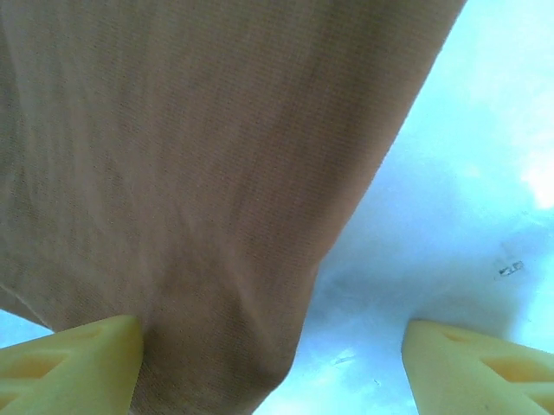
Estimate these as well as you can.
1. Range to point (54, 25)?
Approximately 8.8 cm
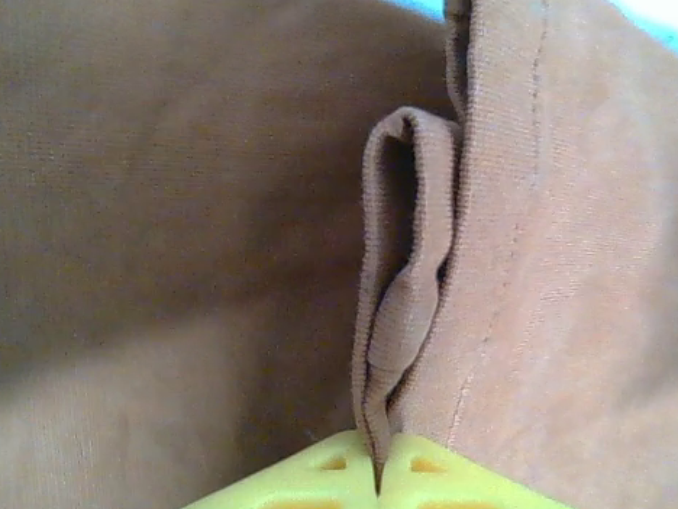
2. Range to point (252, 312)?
Approximately 13.2 cm
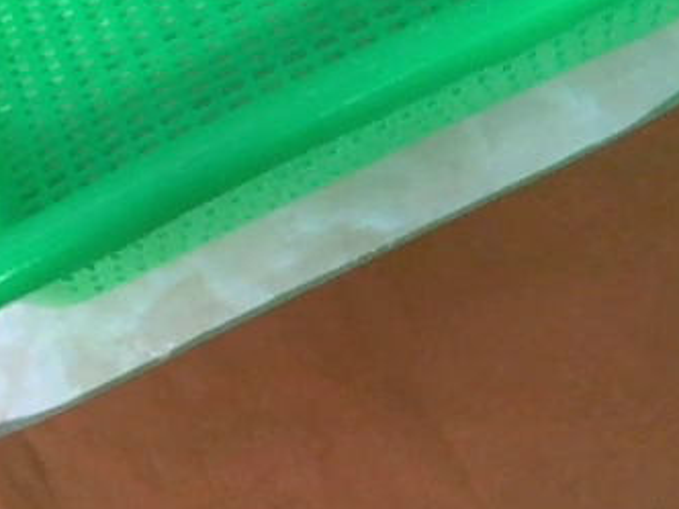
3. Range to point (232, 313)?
Approximately 25.6 cm
